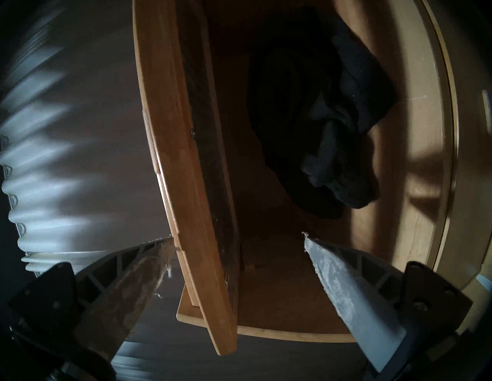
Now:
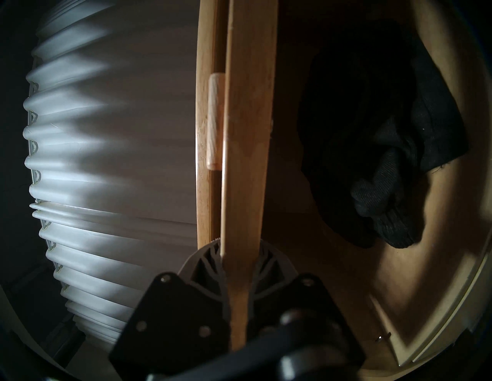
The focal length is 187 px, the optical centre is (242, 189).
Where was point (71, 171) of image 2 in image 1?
[53, 217]
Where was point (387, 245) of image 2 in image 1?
[353, 210]
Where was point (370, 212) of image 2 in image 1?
[321, 181]
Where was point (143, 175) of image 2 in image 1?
[124, 207]
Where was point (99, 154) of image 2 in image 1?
[77, 195]
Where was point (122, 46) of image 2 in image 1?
[80, 84]
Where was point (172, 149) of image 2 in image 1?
[147, 174]
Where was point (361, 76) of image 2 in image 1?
[287, 65]
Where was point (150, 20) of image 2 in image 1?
[103, 54]
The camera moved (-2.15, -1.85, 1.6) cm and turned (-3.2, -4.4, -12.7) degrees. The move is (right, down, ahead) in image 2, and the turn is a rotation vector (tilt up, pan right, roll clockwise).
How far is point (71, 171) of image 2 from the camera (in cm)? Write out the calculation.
Same point in image 1: (53, 217)
Lens distortion: too large to triangulate
Estimated depth ≈ 106.5 cm
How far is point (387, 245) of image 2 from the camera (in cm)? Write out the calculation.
Same point in image 1: (353, 210)
Lens distortion: too large to triangulate
Estimated depth ≈ 18.6 cm
